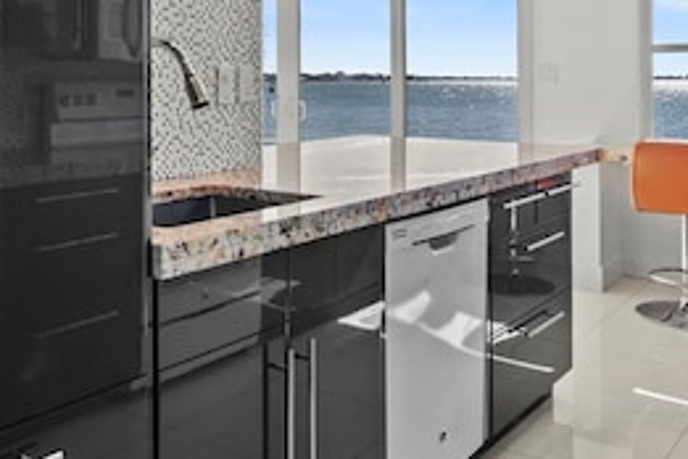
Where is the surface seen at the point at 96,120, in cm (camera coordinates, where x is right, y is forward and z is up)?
(-40, 127, 18)

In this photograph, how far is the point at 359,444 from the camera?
2.05 metres

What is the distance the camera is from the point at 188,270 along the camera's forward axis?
1.47m

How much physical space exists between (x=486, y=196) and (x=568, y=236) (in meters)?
0.79

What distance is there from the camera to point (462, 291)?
2447 mm

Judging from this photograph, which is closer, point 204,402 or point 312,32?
point 204,402

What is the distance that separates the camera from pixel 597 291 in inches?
207

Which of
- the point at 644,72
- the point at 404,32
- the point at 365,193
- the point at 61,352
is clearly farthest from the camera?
the point at 404,32

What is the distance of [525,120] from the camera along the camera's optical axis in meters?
5.85

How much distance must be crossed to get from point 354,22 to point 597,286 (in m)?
2.90

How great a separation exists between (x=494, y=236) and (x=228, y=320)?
4.05ft

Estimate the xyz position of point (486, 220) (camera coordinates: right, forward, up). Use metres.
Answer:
(0.41, 2.56, 0.04)

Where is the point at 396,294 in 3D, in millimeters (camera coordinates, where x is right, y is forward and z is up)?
(120, 2129, -152)

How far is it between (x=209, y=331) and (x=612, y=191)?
14.1ft

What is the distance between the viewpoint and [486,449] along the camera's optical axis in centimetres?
288

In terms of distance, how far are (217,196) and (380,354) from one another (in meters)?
0.61

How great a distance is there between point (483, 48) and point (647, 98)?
1.29 m

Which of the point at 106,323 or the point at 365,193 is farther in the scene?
the point at 365,193

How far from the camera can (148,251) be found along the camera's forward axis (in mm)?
1406

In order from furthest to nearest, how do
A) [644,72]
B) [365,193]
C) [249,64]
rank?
[644,72], [249,64], [365,193]

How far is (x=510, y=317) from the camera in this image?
9.14ft

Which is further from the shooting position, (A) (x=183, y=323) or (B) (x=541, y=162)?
(B) (x=541, y=162)

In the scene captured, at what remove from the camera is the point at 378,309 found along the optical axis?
6.74 ft
